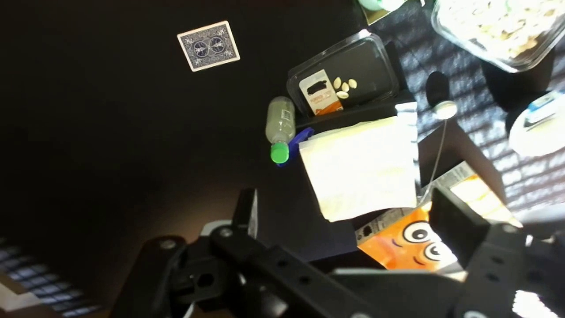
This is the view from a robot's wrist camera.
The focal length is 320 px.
[request] If the photo is revealed on screen with an upward wipe, which of the playing card at (206,42) or the bottle at (279,129) shows up first? Return JSON.
[reply] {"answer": "the bottle"}
[request] In pixel coordinates where y counts downward from the top row, which of the playing card at (206,42) or the bottle at (279,129) has the larger y value? Return JSON.
[reply] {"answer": "the bottle"}
